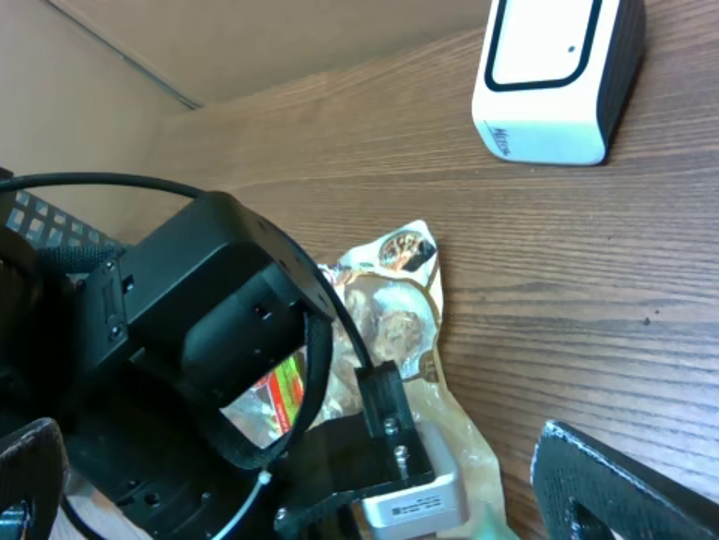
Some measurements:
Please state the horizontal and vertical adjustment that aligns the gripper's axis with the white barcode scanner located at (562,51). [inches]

right 6.8 inches, then up 2.7 inches

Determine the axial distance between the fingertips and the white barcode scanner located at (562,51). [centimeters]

roughly 27.4 centimeters

